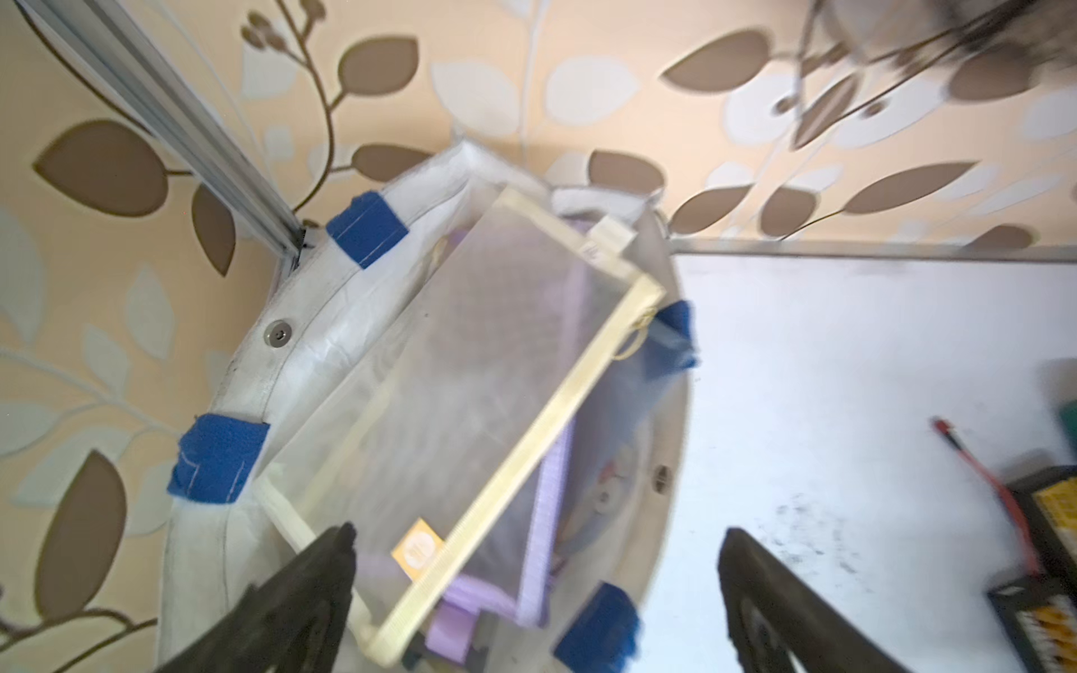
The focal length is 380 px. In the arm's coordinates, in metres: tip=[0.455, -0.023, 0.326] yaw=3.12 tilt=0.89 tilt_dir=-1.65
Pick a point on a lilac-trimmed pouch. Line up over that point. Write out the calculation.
Lilac-trimmed pouch: at (545, 513)
Spot straight below the gripper: (521, 531)
Gap right in the image: about 0.012 m
Gap up in the image: about 0.008 m
Image right, in the arm's axes = (cos(yaw), sin(yaw)) = (cos(3.12), sin(3.12)) = (-1.000, 0.022)
Image up, in the arm's axes = (-sin(yaw), cos(yaw)) = (-0.022, -1.000)
Move = gap right * image right + gap up * image up = 0.012 * (-1.000, 0.022) + 0.008 * (-0.022, -1.000) = (-0.012, -0.008) m
New position = tip + move = (0.455, -0.023) + (-0.012, -0.008) = (0.443, -0.031) m
Distance to move = sqrt((-0.012)^2 + (-0.008)^2) = 0.014 m
Lined up before the move (within 0.02 m)? 0.014 < 0.02, so yes
